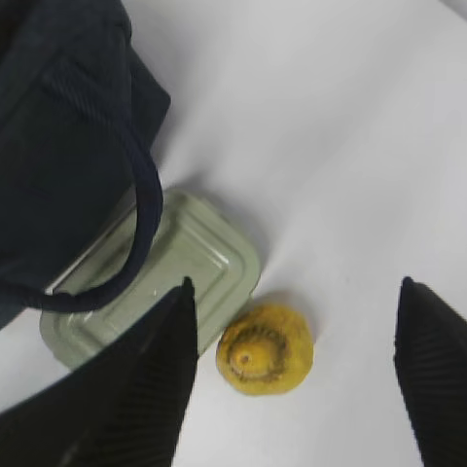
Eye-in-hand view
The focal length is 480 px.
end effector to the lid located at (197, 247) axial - 8in.
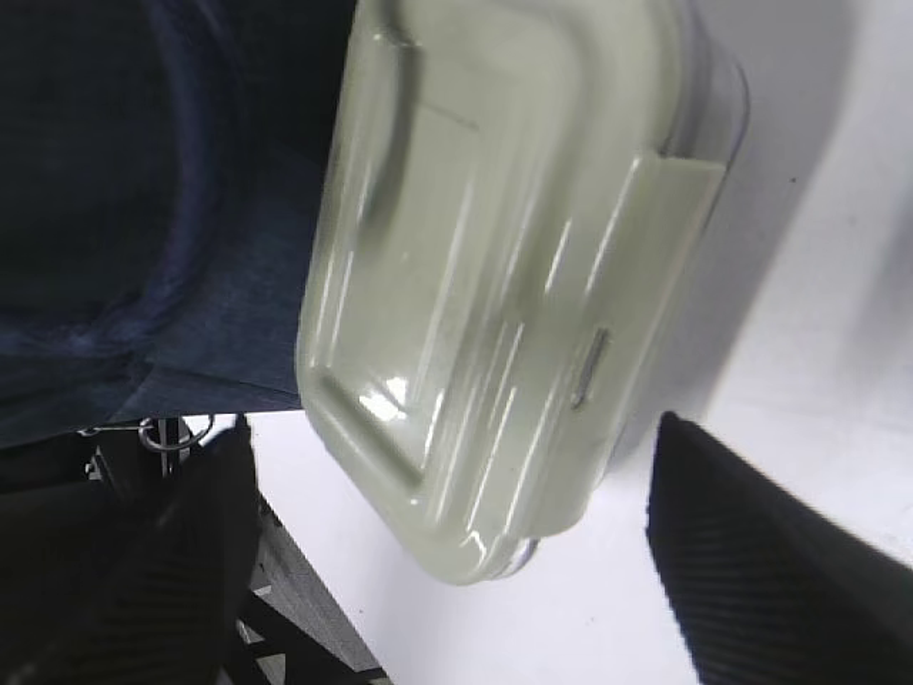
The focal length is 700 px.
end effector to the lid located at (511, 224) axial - 1in.
